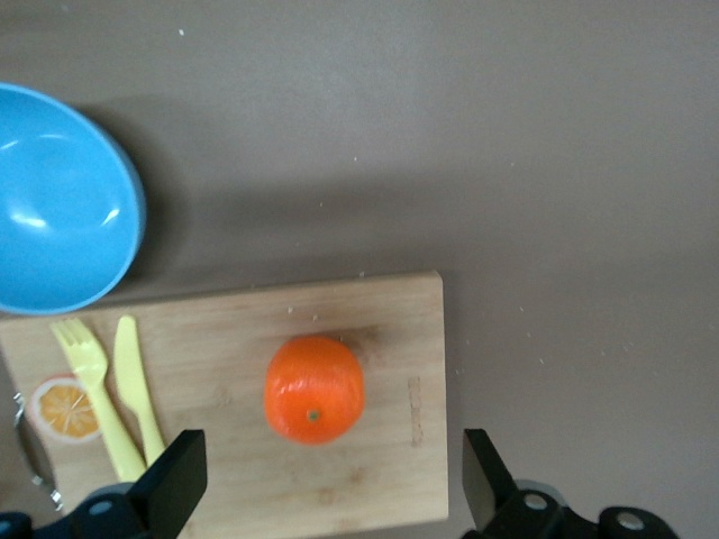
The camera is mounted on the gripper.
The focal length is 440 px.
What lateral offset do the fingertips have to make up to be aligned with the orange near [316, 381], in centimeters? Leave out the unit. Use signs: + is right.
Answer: -2.1
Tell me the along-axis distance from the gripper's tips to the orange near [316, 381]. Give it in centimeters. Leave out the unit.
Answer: 12.1
